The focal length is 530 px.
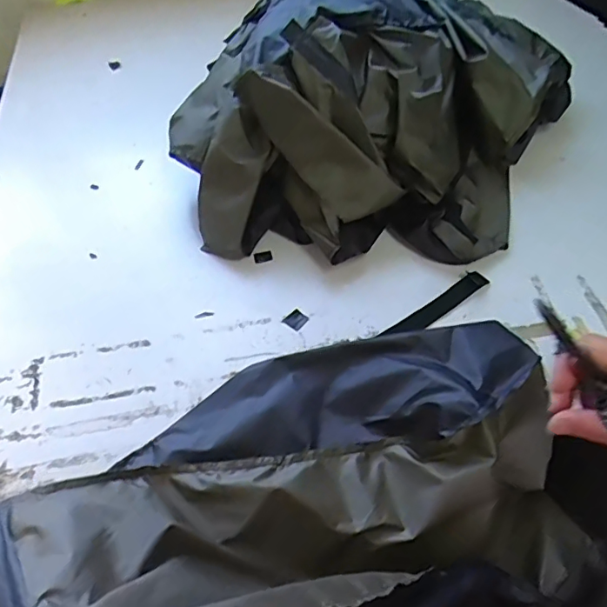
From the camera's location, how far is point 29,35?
843 millimetres

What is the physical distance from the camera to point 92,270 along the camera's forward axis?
582 mm

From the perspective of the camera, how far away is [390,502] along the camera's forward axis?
43.6 cm

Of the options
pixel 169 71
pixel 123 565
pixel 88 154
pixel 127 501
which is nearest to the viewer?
pixel 123 565

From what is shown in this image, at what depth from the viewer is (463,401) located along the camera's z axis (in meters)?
0.44

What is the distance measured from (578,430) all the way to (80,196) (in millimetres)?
585

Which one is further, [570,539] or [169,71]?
[169,71]

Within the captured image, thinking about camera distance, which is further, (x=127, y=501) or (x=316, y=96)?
(x=316, y=96)

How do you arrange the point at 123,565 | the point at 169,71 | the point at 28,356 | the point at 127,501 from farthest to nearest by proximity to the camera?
1. the point at 169,71
2. the point at 28,356
3. the point at 127,501
4. the point at 123,565

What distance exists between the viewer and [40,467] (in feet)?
1.52

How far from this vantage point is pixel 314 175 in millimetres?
528

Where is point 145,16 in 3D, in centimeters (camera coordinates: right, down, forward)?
(-26.6, -48.3, 87.8)

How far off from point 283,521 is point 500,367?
0.740 feet

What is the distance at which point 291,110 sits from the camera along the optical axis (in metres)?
0.51

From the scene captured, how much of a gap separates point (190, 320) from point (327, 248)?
15.7cm

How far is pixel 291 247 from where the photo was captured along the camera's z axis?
58.4cm

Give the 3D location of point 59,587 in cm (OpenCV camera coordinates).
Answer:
(-13.8, 16.1, 30.1)

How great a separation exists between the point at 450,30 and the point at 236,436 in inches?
19.68

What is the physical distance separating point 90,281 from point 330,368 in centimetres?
28.4

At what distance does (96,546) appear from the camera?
332mm

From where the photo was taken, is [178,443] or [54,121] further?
[54,121]

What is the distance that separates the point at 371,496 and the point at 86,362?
11.76 inches

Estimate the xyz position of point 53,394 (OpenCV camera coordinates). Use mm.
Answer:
(-238, 86, 500)
